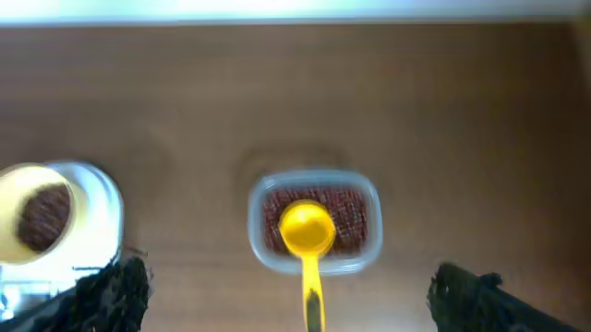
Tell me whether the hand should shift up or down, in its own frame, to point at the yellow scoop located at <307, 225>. down
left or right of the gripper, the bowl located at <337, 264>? right
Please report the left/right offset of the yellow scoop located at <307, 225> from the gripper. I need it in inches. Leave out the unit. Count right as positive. 0.6
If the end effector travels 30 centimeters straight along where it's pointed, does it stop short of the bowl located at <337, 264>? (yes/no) no
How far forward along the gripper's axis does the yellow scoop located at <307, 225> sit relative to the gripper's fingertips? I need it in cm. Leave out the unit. 24.2
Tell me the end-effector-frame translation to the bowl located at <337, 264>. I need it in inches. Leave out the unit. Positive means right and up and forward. (2.0, -7.2, 8.0)
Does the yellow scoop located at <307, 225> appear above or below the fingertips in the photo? above
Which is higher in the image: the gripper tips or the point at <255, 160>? the point at <255, 160>
